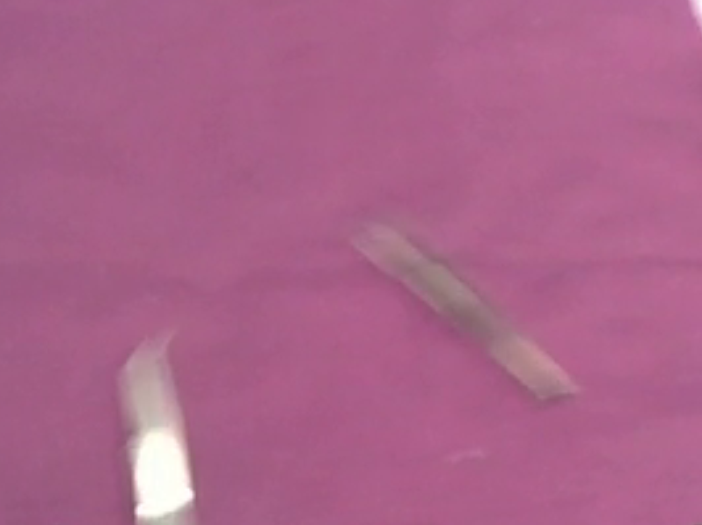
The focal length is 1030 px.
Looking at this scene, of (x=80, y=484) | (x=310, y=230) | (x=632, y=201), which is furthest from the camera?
(x=632, y=201)

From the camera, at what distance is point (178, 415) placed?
0.354m

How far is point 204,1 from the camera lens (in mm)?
470

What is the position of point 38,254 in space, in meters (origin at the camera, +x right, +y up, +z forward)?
(-0.107, 0.002, 0.366)

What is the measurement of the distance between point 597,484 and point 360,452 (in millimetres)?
110

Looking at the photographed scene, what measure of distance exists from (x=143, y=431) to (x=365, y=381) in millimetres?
91

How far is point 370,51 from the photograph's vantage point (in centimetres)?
50.1

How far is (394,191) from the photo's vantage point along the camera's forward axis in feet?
1.503

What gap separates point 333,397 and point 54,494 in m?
0.110

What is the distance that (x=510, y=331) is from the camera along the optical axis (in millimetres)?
443

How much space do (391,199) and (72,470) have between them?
0.621 ft

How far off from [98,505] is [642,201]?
33.1 centimetres

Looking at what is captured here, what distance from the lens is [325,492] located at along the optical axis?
36.2cm

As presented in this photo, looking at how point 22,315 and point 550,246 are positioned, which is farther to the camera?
point 550,246

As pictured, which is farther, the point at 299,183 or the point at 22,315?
the point at 299,183

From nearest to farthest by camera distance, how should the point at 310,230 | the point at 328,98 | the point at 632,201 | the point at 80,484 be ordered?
the point at 80,484
the point at 310,230
the point at 328,98
the point at 632,201

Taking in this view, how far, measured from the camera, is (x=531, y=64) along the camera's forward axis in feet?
1.818

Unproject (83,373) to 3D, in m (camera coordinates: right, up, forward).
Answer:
(-0.088, -0.037, 0.348)

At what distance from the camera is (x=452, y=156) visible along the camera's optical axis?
487 millimetres

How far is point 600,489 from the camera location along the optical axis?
1.366ft

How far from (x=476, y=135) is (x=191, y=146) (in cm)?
14.8

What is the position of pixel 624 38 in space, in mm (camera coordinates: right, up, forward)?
(161, 131, 609)
